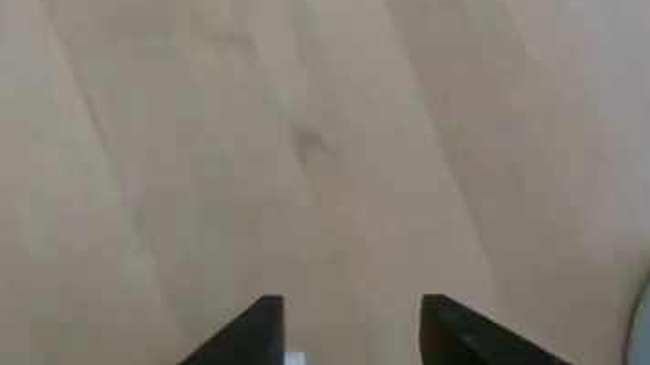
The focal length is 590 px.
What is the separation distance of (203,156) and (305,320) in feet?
0.167

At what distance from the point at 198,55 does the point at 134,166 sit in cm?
3.5

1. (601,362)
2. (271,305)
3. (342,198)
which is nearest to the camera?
(271,305)

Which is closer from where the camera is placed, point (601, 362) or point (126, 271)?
point (126, 271)

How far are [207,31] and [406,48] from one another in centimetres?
6.4

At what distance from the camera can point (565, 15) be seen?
8.80 inches

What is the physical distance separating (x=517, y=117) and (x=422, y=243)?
60 millimetres

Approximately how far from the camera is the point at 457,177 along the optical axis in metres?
0.187

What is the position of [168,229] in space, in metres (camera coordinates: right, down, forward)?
(-0.039, 0.012, 0.144)

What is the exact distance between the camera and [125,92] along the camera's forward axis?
14.6 cm

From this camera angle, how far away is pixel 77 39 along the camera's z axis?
0.143 metres

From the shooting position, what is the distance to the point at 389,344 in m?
0.166

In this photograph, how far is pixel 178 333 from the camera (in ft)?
0.460

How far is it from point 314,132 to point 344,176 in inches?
0.59

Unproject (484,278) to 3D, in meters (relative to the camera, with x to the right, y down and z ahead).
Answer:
(0.049, 0.030, 0.185)

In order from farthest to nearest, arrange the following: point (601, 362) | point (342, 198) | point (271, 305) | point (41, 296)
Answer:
point (601, 362) → point (342, 198) → point (41, 296) → point (271, 305)

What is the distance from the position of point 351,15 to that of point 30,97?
94mm

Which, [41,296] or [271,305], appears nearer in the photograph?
[271,305]

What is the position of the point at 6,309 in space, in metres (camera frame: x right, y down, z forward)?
(-0.070, 0.028, 0.125)

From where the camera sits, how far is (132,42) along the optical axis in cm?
14.9

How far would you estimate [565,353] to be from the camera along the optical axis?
0.636ft

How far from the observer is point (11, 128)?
0.435ft

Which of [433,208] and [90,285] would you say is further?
[433,208]
